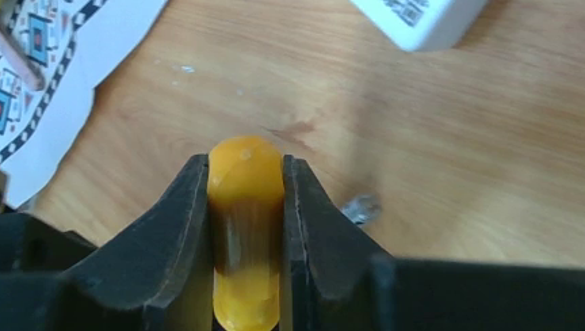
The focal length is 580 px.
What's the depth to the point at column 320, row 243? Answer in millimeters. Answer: About 92 mm.
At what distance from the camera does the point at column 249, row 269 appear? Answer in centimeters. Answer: About 13.0 cm from the camera.
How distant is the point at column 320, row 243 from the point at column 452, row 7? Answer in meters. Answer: It's about 0.087 m.
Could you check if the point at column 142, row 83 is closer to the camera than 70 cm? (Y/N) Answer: Y.
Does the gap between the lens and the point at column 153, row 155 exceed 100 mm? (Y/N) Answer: Y.
